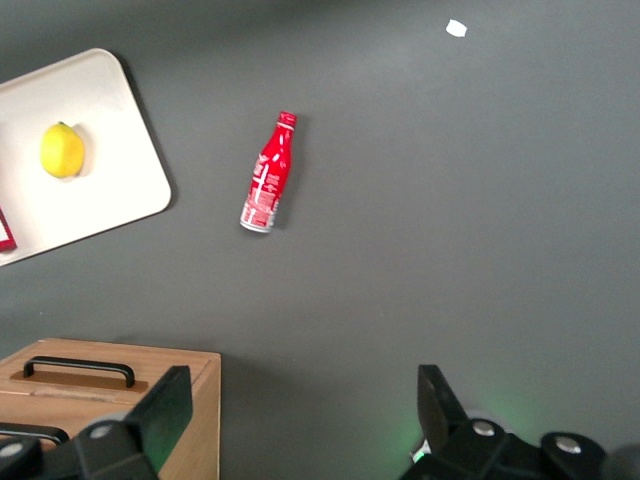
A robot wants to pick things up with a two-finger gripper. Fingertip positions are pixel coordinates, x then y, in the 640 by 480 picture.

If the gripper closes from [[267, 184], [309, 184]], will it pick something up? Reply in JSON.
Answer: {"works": false, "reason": "finger_hits_object"}

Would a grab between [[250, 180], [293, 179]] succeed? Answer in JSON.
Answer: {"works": true}

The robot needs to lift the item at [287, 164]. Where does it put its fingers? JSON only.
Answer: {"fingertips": [[251, 165], [294, 180]]}

